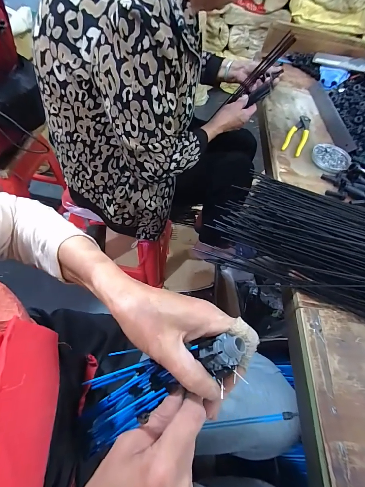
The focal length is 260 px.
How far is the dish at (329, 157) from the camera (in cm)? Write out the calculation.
Edges: (311, 158), (351, 158)
Actual span across the line of sight: about 9.5 cm
Apparent span = 351 - 311 = 40 px
Depth = focal length * actual span / apparent span = 260 * 9.5 / 40 = 61.8 cm
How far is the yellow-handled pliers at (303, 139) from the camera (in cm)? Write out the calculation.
Edges: (310, 120), (294, 156)
Actual span across the line of sight: about 9.8 cm
Apparent span = sqrt((310 - 294)^2 + (156 - 120)^2) = 39 px
Depth = focal length * actual span / apparent span = 260 * 9.8 / 39 = 65.3 cm
